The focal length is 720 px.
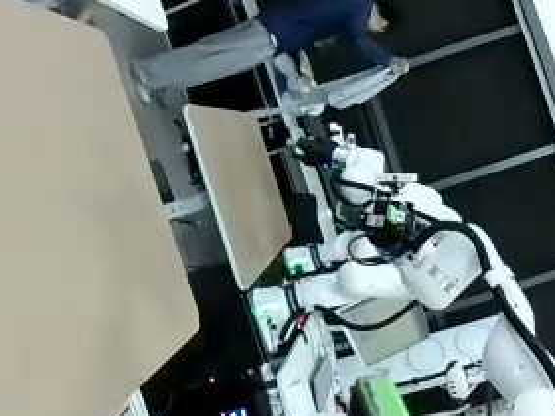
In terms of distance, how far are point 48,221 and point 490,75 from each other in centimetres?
443.5

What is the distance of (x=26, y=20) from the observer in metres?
0.967

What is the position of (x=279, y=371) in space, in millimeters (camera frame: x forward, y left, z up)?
(2214, -14, -512)

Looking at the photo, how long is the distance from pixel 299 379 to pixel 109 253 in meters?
1.516

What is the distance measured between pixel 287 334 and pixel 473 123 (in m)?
3.088

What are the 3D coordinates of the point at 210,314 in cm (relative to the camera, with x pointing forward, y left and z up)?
(224.1, 20.7, -33.7)

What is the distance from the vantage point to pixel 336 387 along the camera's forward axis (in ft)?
9.800

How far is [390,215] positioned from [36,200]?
70.5cm

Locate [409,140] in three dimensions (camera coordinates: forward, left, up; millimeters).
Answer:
(4957, -933, 463)

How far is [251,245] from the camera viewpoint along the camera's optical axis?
7.901 feet

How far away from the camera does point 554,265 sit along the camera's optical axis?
16.065 ft

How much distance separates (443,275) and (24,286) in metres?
0.773

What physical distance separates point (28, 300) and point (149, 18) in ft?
3.542

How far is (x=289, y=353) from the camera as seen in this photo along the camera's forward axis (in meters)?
2.359

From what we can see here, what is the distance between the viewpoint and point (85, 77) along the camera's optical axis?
3.709 ft

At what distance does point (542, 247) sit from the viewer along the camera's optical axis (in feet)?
16.066

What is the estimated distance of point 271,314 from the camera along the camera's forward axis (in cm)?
224.7

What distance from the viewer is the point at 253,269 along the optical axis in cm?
232.0
